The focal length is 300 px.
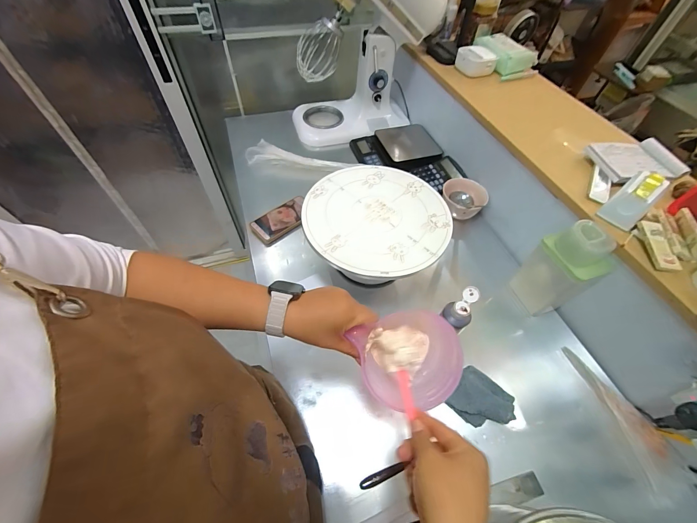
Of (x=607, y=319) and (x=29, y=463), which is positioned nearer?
(x=29, y=463)

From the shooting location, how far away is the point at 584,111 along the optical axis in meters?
0.732

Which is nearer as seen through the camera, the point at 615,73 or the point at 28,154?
the point at 28,154

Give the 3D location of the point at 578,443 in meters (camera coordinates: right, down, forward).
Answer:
(0.478, 0.379, 0.616)

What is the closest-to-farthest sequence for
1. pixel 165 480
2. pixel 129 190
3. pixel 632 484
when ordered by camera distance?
1. pixel 165 480
2. pixel 632 484
3. pixel 129 190

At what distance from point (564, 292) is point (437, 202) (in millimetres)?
304

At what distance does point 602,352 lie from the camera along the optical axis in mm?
574

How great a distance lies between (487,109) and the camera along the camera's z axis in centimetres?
82.4

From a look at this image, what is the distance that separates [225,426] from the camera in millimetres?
232

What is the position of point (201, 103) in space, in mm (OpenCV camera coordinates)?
(-860, -925, 1740)

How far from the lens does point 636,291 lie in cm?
49.3

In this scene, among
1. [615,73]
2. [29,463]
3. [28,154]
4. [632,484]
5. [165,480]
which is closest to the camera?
[29,463]

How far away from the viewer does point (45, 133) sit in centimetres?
107.1

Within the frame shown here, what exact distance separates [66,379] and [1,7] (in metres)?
1.493

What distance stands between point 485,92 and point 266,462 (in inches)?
38.59

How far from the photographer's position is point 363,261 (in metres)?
0.517

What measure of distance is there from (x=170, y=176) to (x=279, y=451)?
1428 millimetres

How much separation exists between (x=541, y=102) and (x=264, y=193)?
806 millimetres

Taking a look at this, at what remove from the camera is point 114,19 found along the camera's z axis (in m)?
0.908

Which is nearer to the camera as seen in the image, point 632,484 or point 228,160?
point 632,484

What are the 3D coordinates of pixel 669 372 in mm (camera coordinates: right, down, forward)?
(517, 178, 477)

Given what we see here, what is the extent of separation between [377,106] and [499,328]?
2.506 feet

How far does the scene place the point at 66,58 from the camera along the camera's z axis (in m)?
1.047
